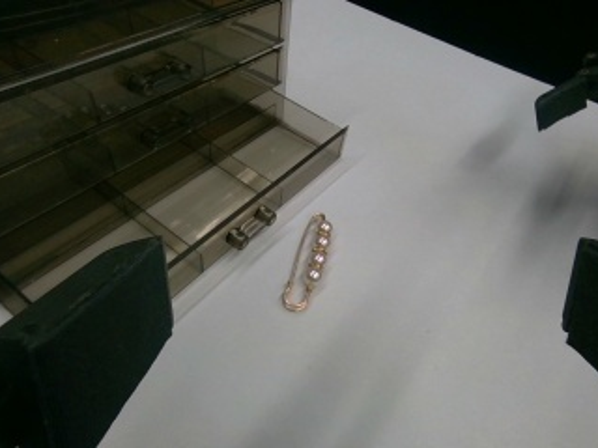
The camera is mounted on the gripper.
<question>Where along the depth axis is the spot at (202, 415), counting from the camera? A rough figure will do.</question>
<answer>Close to 19 centimeters.</answer>
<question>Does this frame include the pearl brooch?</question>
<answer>yes</answer>
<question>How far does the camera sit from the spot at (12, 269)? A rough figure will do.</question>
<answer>It's 22 centimeters away.</answer>
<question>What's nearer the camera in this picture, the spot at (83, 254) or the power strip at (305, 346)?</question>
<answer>I can't answer that: there isn't a power strip in the photo.</answer>
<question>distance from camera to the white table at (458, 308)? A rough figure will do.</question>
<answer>24 centimeters.</answer>
